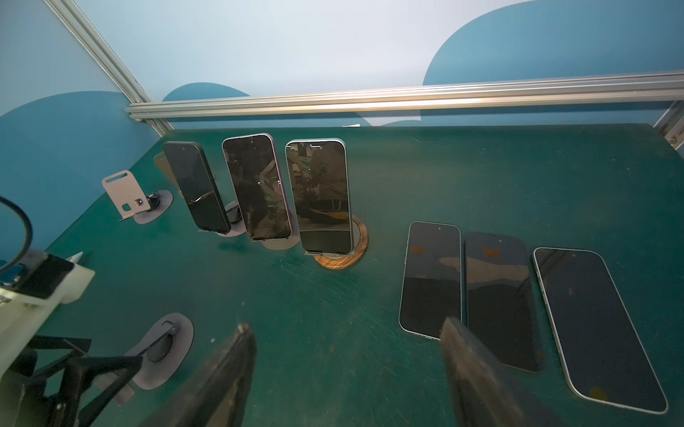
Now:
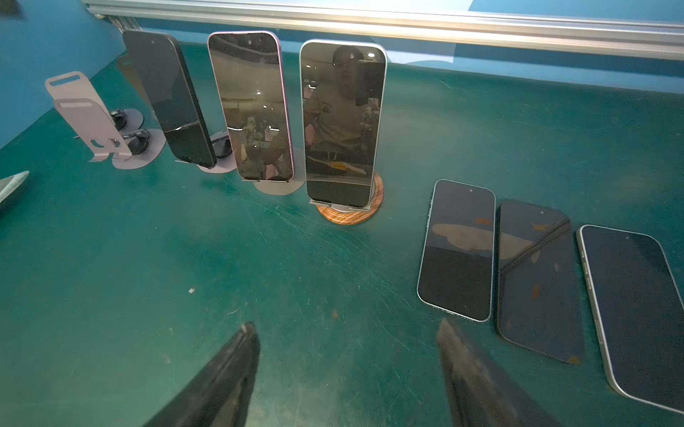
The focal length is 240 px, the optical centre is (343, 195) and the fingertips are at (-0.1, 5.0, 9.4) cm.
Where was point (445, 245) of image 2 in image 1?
[421, 277]
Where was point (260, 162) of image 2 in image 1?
[264, 224]
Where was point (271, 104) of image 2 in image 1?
[270, 181]
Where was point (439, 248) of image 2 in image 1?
[416, 280]
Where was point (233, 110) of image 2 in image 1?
[241, 184]
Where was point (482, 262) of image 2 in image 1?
[451, 289]
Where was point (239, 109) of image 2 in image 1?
[245, 183]
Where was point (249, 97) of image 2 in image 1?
[253, 177]
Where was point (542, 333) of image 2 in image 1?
[507, 348]
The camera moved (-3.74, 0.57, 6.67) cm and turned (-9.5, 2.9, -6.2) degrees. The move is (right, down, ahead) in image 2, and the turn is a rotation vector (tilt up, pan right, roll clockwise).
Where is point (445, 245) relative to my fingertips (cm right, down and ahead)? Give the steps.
Match in image 1: (421, 277)
Lens distortion: small
With the camera's turn undone = (421, 277) rotated by (9.5, -2.9, 6.2) degrees = (398, 241)
Disparity in x = 398 − 445 = -47 px
Pixels from centre = 398 − 343 = 55 px
Depth = (focal length × move right − pixels from centre × move ahead) ÷ disparity = (240 × (-3.74) − 55 × 6.67) ÷ (-47) = (-897.6 − 366.85) ÷ (-47) = -1264.45 ÷ (-47) = 26.9 cm
Right of the camera ≈ 11.4 cm
Down from the camera ≈ 5.2 cm
Offset = (right, down, depth) − fingertips = (11.4, 5.2, 26.9) − (-0.1, 5.0, 9.4) = (11.5, 0.2, 17.5) cm
Between the fingers? no
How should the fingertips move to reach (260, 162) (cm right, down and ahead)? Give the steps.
Match in image 1: (264, 224)
Lens distortion: small, but non-square pixels can throw off triangulation
Depth ≈ 28.6 cm
Right of the camera = (x − centre x) × depth ÷ focal length = (260 − 343) × 28.6 ÷ 240 = -9.9 cm
Down from the camera = (y − centre y) × depth ÷ focal length = (162 − 195) × 28.6 ÷ 240 = -3.9 cm
Offset = (right, down, depth) − fingertips = (-9.9, -3.9, 28.6) − (-0.1, 5.0, 9.4) = (-9.8, -8.9, 19.2) cm
Between the fingers? no
